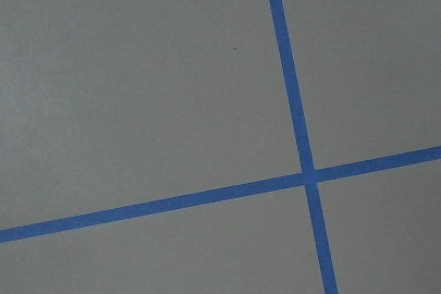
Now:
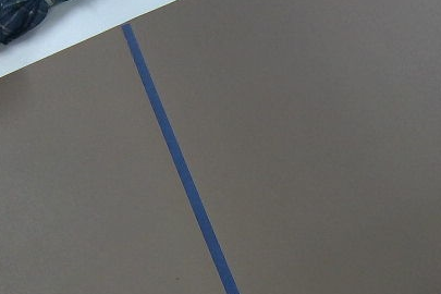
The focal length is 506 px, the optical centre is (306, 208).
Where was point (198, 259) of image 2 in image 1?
[261, 35]
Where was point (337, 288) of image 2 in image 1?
[400, 100]
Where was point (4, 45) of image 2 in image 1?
out of view
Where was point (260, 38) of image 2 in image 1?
out of view
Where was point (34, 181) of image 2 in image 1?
out of view
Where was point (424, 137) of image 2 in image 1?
out of view
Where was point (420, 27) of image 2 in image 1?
out of view
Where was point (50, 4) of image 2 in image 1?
out of view
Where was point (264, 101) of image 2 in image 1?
out of view
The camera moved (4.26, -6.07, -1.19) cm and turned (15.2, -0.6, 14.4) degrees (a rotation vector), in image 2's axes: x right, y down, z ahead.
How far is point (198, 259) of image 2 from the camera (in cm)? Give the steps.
Match in image 1: (261, 35)
Lens distortion: small
Without the rotation = (261, 35) rotated by (-15.2, 0.6, -14.4) degrees = (245, 189)
Disparity in y = 189 - 259 = -70 px
Pixels from centre = 189 - 208 = -19 px
Depth = (focal length · move down - pixels from centre · move ahead) / disparity = (506 · (-6.07) - (-19) · (-1.19)) / (-70) = (-3071.42 - 22.61) / (-70) = -3094.03 / (-70) = 44.2 cm
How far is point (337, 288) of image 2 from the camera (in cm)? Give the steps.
Match in image 1: (400, 100)
Lens distortion: small
Without the rotation = (400, 100) rotated by (-15.2, 0.6, -14.4) degrees = (390, 214)
Disparity in y = 214 - 288 = -74 px
Pixels from centre = 214 - 208 = 6 px
Depth = (focal length · move down - pixels from centre · move ahead) / disparity = (506 · (-6.07) - 6 · (-1.19)) / (-74) = (-3071.42 - (-7.14)) / (-74) = -3064.28 / (-74) = 41.4 cm
